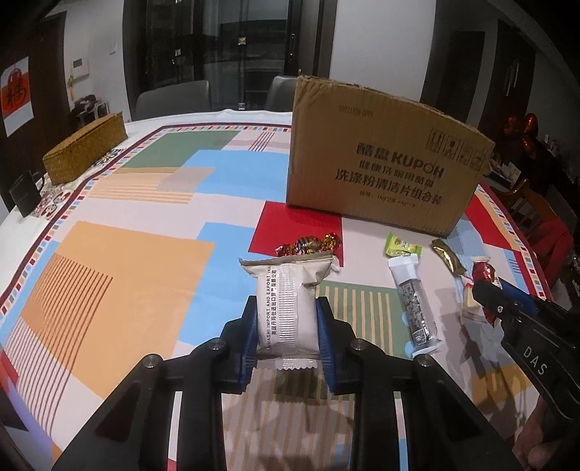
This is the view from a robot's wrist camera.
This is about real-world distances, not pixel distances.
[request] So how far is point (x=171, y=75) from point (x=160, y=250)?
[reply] 1847 millimetres.
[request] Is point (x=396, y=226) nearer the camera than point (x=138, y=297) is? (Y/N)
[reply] N.
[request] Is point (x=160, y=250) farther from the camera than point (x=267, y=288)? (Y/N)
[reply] Y.
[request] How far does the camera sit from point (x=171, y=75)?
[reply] 1191 millimetres.
